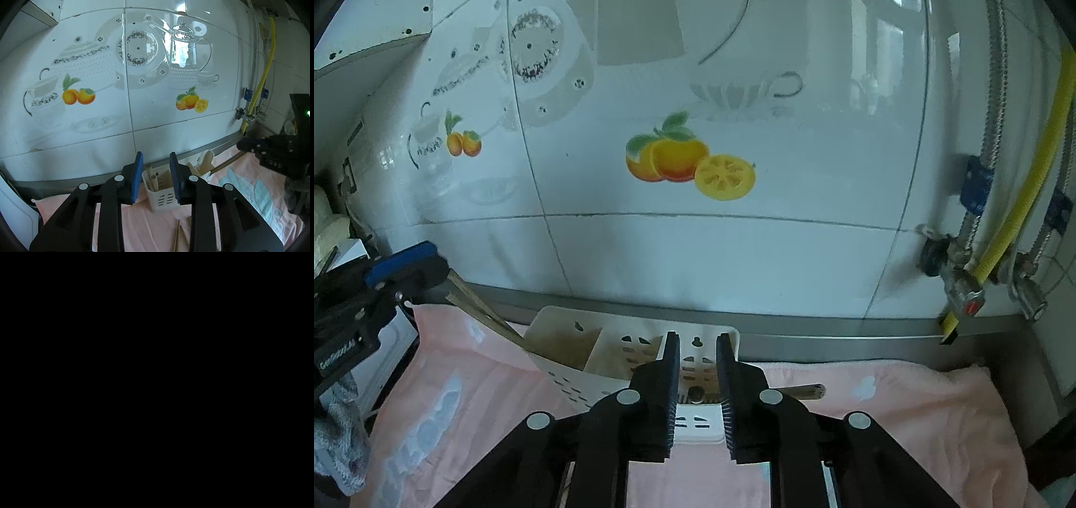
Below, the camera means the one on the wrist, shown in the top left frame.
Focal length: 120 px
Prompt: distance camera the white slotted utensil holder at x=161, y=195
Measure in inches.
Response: 8.8

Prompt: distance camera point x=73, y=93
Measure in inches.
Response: 6.6

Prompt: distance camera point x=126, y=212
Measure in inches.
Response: 10.7

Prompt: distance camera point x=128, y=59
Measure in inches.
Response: 7.0

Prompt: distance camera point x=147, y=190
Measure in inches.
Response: 8.5

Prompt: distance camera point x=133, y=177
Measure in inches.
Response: 3.1

